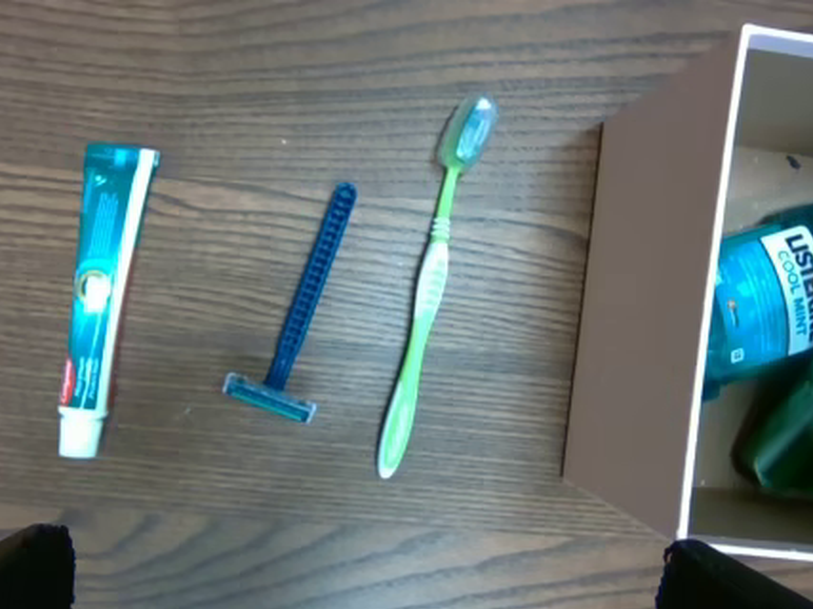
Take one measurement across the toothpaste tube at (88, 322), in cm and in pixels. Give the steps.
Real span ≈ 14.4 cm
Edge pixels: (61, 456), (124, 146)
Span in pixels = √((124 - 61)² + (456 - 146)²) = 316 px
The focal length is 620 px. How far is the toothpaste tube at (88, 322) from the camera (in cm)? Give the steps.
Distance = focal length × real span / span in pixels = 620 × 14.4 / 316 = 28.3 cm
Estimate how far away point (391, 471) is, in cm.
30.4
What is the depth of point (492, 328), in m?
0.311
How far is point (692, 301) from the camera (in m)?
0.220
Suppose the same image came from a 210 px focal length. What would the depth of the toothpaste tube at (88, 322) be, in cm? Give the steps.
Distance = focal length × real span / span in pixels = 210 × 14.4 / 316 = 9.6 cm
